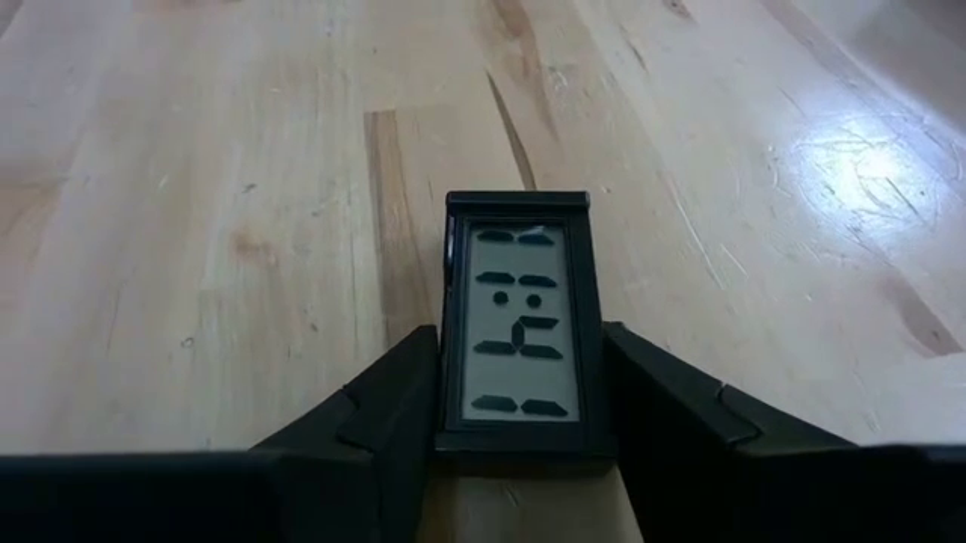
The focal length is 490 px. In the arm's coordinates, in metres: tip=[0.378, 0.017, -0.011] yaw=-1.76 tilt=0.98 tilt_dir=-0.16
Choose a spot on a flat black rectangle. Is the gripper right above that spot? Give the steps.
Flat black rectangle: at (521, 325)
Spot straight below the gripper: (528, 353)
Gap right in the image ≈ -0.001 m
Gap up in the image ≈ 0.002 m
Image right, in the arm's axes = (cos(yaw), sin(yaw)) = (cos(-1.76), sin(-1.76)) = (-0.188, -0.982)
Image up, in the arm's axes = (-sin(yaw), cos(yaw)) = (0.982, -0.188)
Move = gap right * image right + gap up * image up = -0.001 * (-0.188, -0.982) + 0.002 * (0.982, -0.188) = (0.002, 0.001) m
New position = tip + move = (0.378, 0.017) + (0.002, 0.001) = (0.380, 0.018) m
Distance to move = sqrt(0.002^2 + 0.001^2) = 0.002 m
Lined up (within 0.02 m)? 0.002 < 0.02, so yes
